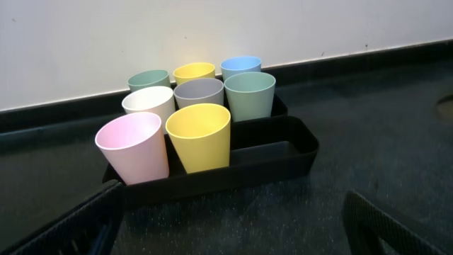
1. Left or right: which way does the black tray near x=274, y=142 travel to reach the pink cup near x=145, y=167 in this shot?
Left.
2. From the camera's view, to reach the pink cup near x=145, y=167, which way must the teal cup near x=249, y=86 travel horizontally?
Left.
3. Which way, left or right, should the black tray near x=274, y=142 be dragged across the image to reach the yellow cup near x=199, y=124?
Left.
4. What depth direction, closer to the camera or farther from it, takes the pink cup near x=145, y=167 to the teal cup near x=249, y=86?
Farther.
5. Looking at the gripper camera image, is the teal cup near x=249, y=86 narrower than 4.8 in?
Yes.
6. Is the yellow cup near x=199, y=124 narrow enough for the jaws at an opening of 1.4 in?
No.
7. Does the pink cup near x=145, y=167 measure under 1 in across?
No.
